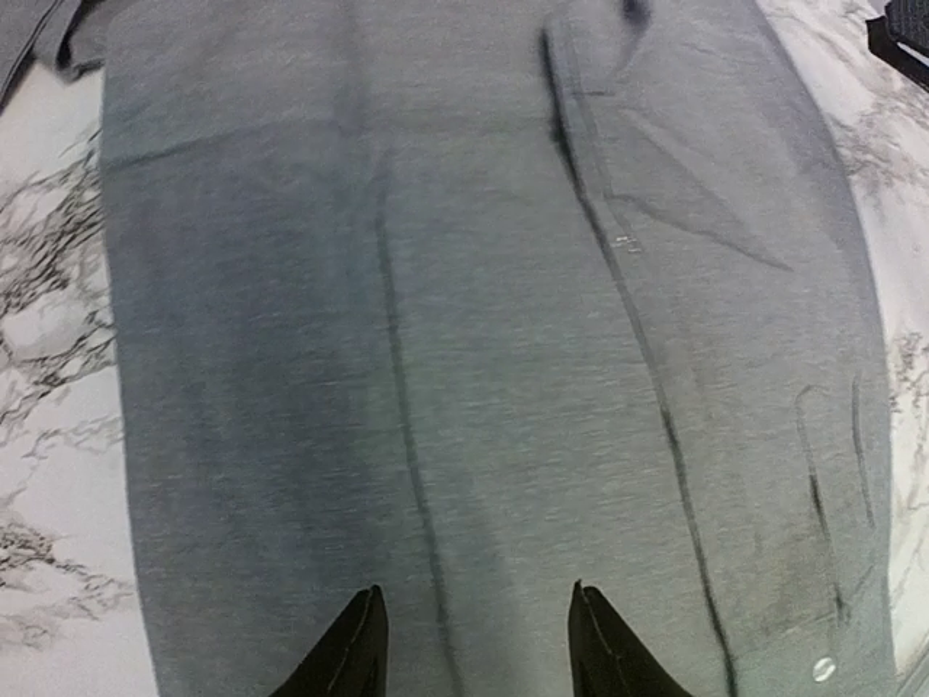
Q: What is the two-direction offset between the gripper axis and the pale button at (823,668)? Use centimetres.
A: 17.5 to the right, 12.5 down
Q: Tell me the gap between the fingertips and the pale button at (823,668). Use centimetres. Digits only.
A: 21.6
